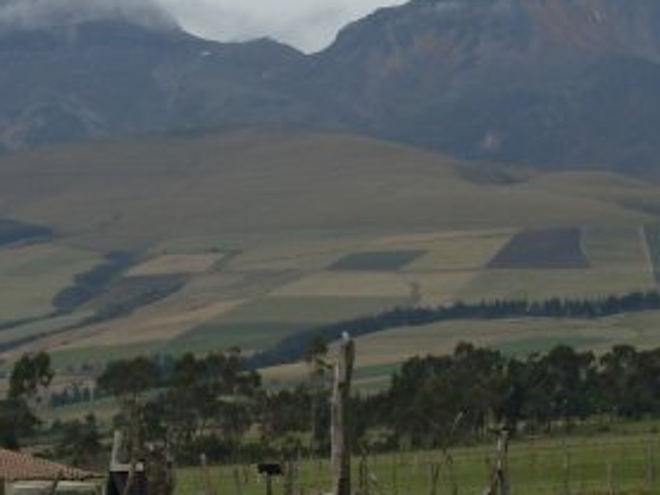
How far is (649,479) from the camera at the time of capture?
7028 centimetres

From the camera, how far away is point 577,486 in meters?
75.6

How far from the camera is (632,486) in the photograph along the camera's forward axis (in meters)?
71.7

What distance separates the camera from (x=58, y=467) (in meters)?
68.9
